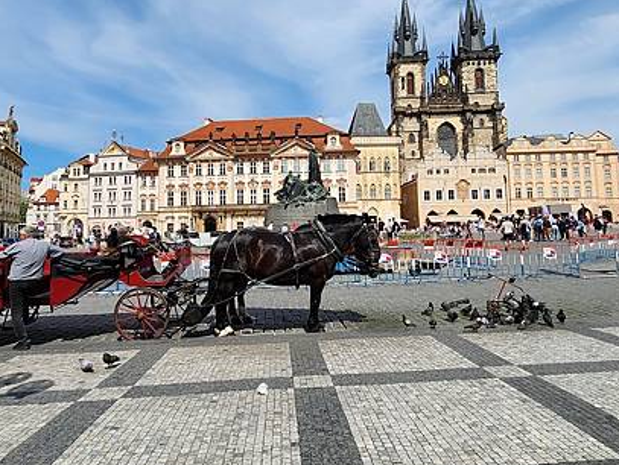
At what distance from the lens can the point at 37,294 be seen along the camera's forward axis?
306 inches

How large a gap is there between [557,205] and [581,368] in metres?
78.3

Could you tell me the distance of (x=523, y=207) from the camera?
77420mm

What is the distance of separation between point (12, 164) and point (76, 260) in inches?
2798

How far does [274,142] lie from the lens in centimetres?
7154

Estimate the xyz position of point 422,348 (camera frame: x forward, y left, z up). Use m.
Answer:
(7.19, -1.48, -1.52)

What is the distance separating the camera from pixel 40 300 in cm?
796

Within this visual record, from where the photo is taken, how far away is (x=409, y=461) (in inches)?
148

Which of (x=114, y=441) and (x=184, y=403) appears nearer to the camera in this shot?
(x=114, y=441)

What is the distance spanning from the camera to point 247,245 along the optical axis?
846 centimetres

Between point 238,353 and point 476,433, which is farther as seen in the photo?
point 238,353

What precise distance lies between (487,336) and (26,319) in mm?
7359

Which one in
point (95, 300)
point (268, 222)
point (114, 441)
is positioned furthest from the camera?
point (268, 222)

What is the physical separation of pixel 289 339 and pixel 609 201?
8264 centimetres

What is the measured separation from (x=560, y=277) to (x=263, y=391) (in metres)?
13.6

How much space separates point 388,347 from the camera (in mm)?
7313

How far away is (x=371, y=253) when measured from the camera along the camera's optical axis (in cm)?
880

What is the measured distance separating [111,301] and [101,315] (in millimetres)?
2480

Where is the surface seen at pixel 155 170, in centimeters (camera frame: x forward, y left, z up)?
(7173, 2080, 840)

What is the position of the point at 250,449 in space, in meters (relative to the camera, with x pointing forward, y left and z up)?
(4.00, 0.43, -1.56)

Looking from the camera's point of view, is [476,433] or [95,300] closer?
[476,433]

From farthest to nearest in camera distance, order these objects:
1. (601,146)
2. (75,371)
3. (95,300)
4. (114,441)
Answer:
1. (601,146)
2. (95,300)
3. (75,371)
4. (114,441)

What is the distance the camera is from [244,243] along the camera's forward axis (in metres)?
8.45
